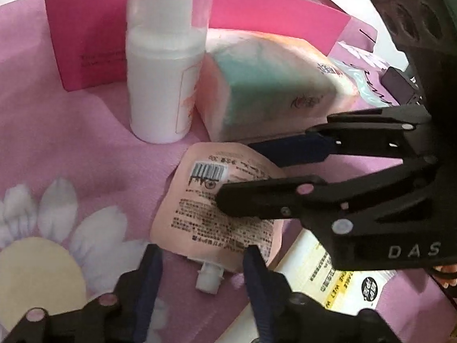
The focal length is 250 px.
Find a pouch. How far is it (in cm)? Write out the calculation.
Pixel: (212, 209)
Edge pixels: (166, 192), (281, 245)
Size in pixels = sqrt((281 - 166)^2 + (245 - 192)^2) = 127 px
Real size: about 7.2 cm
Depth = focal length * real size / size in pixels = 250 * 7.2 / 127 = 14.2 cm
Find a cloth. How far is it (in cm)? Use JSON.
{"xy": [9, 106], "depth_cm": 16.2}
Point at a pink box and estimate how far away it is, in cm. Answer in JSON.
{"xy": [82, 29], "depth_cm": 13.5}
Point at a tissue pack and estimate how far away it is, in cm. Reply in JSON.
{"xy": [272, 82], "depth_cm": 13.5}
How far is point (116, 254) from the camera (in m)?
0.122
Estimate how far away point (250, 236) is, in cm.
12.8
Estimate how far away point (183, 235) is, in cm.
12.7
